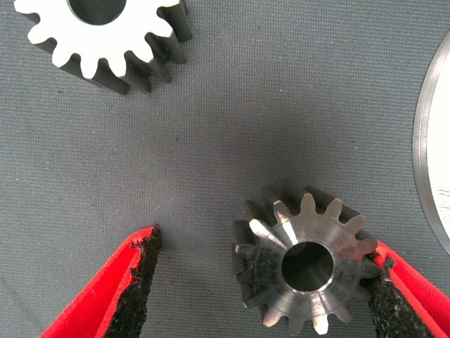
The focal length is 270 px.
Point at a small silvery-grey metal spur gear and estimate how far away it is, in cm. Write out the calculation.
Location: (300, 263)
Endpoints: (233, 264), (366, 258)
Size in the image = sqrt((366 - 233)^2 + (264 - 258)^2) = 133 px
Real size: about 3.8 cm
Depth = focal length * real size / size in the image = 270 * 3.8 / 133 = 7.7 cm
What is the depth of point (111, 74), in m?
0.08
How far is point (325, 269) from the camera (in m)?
0.08
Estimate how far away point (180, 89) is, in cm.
9.4
